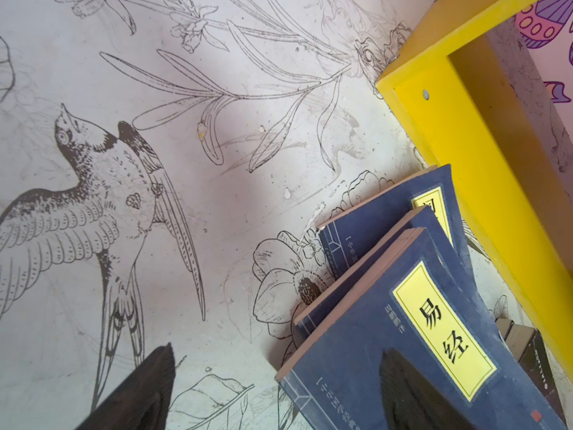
If the photo were rotated a quarter turn counterclockwise, would the navy book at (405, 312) end up nearer the bottom or top?
=> top
Would nudging the camera rightward bring the navy book closer to the middle of the view?
=> yes
